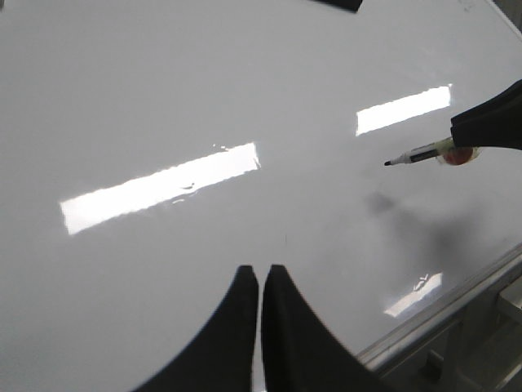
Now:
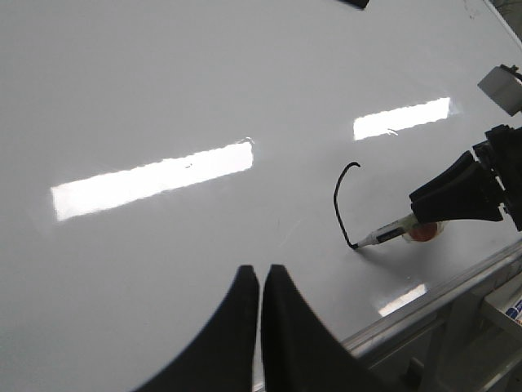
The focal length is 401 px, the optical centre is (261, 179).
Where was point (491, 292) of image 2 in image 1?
[506, 287]
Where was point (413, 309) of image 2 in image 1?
[425, 316]
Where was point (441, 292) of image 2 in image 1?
[456, 296]
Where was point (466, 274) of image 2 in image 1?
[477, 276]
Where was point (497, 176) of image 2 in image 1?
moved
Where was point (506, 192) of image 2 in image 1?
moved
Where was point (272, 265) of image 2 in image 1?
on the gripper
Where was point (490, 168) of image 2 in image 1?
moved
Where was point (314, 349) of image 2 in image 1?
on the gripper
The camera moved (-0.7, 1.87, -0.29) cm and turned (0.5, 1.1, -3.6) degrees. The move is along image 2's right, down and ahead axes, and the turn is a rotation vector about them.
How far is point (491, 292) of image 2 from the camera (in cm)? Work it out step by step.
Match in image 1: (506, 287)
Lens distortion: small
Without the rotation = (506, 287) rotated by (-0.5, -1.1, 3.6) degrees = (489, 304)
Disparity in y = 304 − 292 = 12 px
Pixels from centre = 304 − 179 = 125 px
Depth = (focal length × move down − pixels from centre × move ahead) / disparity = (401 × 1.87 − 125 × (-0.29)) / 12 = (749.87 − (-36.25)) / 12 = 786.12 / 12 = 65.5 cm
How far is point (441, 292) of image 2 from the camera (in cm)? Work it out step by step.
Match in image 1: (456, 296)
Lens distortion: small
Without the rotation = (456, 296) rotated by (-0.5, -1.1, 3.6) degrees = (439, 310)
Disparity in y = 310 − 292 = 18 px
Pixels from centre = 310 − 179 = 131 px
Depth = (focal length × move down − pixels from centre × move ahead) / disparity = (401 × 1.87 − 131 × (-0.29)) / 18 = (749.87 − (-37.99)) / 18 = 787.86 / 18 = 43.8 cm
